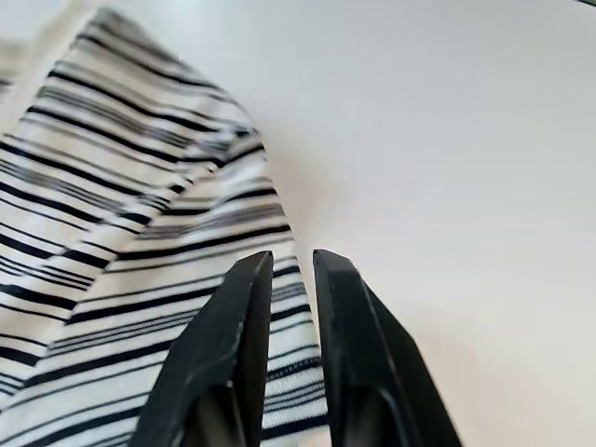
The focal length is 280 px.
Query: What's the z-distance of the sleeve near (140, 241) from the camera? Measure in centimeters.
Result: 15.8 cm
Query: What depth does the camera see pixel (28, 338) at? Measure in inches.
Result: 5.4 in
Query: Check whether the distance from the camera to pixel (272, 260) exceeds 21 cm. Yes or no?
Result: No
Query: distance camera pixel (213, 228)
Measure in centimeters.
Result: 16.0 cm
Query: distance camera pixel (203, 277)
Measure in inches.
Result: 6.0 in
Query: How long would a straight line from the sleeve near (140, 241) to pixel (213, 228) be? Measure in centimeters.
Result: 4.1 cm
